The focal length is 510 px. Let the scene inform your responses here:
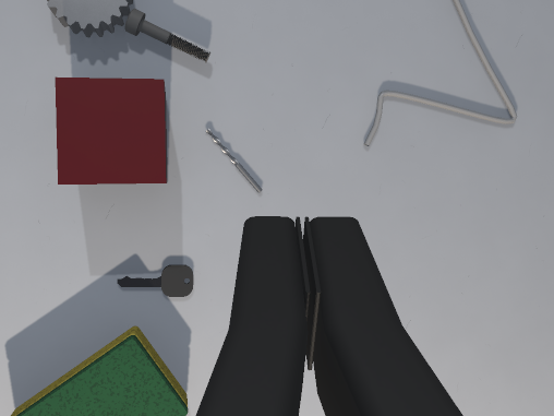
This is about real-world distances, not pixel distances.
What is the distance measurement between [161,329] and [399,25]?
0.869 feet

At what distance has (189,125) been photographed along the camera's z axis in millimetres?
334

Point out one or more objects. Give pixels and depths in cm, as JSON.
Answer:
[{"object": "sponge", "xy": [100, 405], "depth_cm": 30.6}, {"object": "cube", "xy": [111, 131], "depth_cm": 27.0}, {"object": "bolt", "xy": [161, 35], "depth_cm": 31.7}, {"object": "key", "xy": [167, 281], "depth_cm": 33.3}]

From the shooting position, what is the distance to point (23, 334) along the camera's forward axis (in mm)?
320

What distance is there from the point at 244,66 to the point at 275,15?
40 mm

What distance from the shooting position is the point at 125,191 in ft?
1.076

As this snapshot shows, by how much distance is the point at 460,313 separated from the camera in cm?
38.0

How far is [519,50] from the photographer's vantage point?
378mm

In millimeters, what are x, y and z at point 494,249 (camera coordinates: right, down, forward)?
(159, 30, 382)

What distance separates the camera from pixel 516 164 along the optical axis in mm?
382

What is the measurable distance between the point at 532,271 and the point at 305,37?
23.9 centimetres

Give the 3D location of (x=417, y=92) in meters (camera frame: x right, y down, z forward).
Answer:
(0.099, -0.082, 0.364)

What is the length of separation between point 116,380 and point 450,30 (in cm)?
32.5

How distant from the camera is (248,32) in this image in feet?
1.110

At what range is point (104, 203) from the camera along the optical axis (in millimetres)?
326

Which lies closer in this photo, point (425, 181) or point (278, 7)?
point (278, 7)
